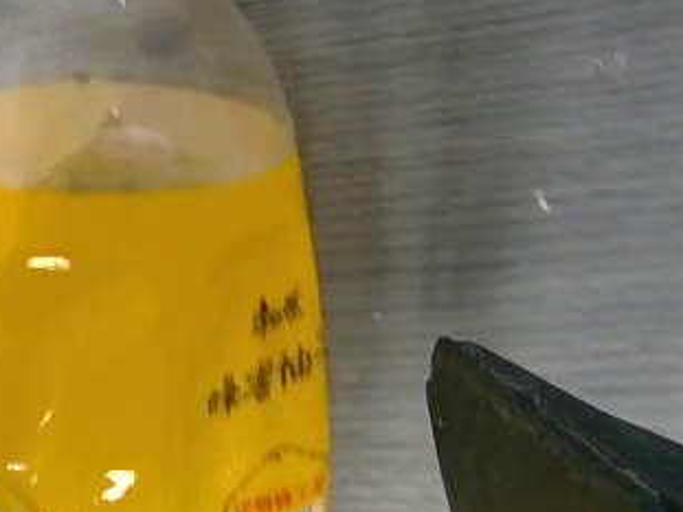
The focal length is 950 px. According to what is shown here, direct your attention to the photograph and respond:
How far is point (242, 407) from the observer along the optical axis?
12.5 centimetres

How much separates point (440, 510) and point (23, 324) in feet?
0.326

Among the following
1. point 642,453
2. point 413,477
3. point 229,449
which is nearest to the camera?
point 642,453

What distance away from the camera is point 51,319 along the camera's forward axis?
11.1cm

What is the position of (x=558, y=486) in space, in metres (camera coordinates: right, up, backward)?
(0.022, -0.024, -0.106)

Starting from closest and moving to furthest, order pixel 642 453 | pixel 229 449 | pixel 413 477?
pixel 642 453, pixel 229 449, pixel 413 477

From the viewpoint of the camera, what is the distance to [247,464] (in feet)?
0.415

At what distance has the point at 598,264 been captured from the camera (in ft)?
0.507

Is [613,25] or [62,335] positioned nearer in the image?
[62,335]

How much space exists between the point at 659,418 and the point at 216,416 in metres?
0.082

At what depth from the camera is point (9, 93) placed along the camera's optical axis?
4.38 inches

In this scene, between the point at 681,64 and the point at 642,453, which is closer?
the point at 642,453

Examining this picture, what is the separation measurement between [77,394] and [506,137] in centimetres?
7.4

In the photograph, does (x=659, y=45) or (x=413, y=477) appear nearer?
(x=659, y=45)

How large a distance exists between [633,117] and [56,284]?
85mm

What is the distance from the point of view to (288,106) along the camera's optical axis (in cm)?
13.8

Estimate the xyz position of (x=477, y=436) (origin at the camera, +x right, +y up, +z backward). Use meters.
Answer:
(0.017, -0.024, -0.131)

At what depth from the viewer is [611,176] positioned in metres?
0.147

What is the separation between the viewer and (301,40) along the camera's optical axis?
0.465ft

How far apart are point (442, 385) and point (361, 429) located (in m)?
0.033

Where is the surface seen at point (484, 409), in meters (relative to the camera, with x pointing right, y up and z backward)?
(0.018, -0.020, -0.128)

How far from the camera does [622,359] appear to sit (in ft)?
0.532
